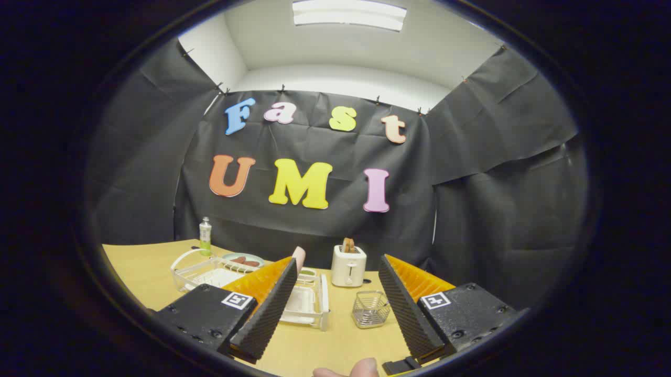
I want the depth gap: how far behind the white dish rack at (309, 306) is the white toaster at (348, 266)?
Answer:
Around 20.7 centimeters
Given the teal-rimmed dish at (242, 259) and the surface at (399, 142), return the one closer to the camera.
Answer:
The teal-rimmed dish at (242, 259)
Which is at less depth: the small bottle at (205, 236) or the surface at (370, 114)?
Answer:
The small bottle at (205, 236)
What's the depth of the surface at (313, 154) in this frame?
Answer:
Around 102.3 centimeters
